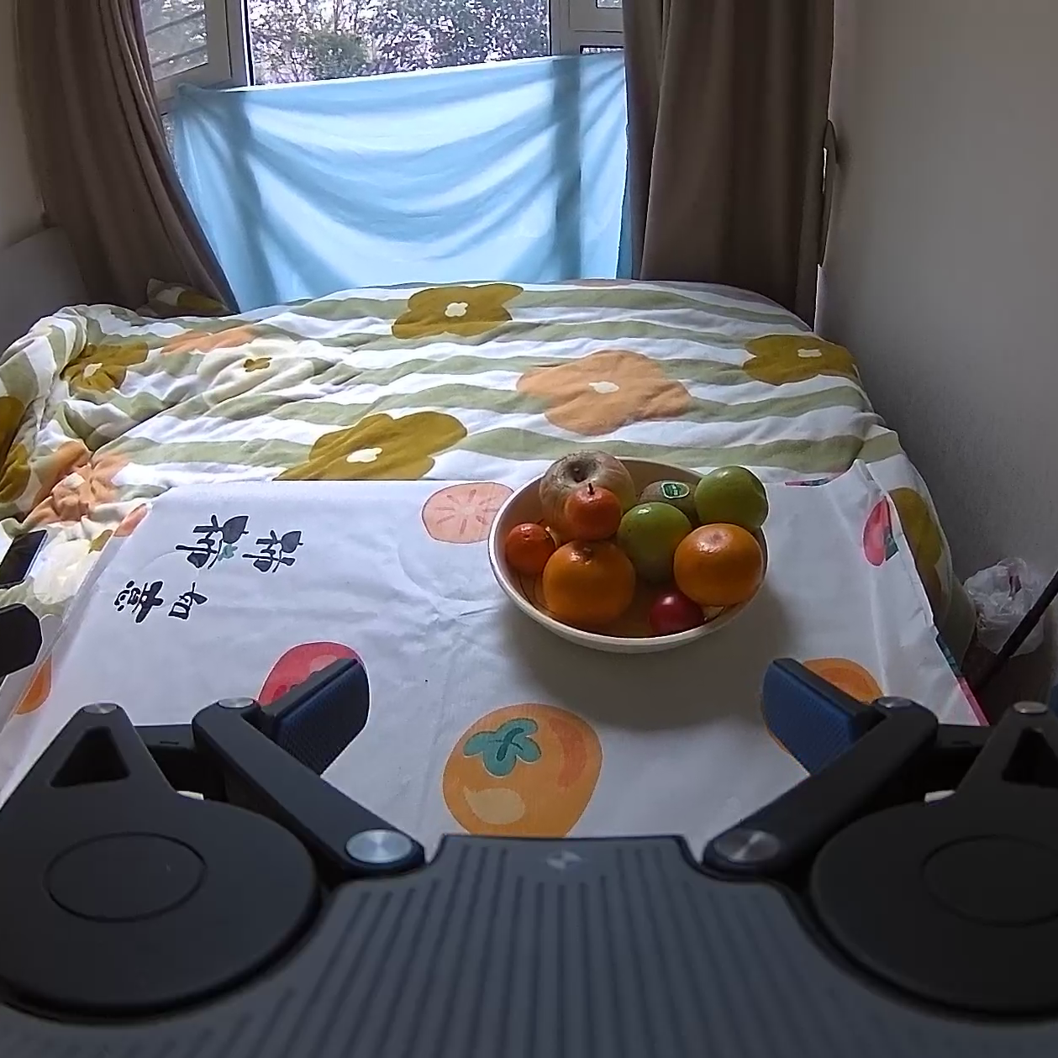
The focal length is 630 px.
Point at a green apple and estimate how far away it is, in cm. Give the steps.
Position in the image: (652, 529)
Edges: (636, 571), (665, 503)
Apparent span = √((665 - 636)² + (571 - 503)²) = 74 px
Real span ≈ 5.3 cm
Distance from the camera = focal length · real span / apparent span = 630 · 5.3 / 74 = 45.1 cm
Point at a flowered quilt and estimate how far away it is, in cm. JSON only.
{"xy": [106, 407], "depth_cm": 102.4}
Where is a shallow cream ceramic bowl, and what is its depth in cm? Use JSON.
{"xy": [521, 506], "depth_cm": 48.9}
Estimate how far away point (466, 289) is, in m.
1.381
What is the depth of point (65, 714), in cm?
35.0
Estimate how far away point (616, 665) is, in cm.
40.6
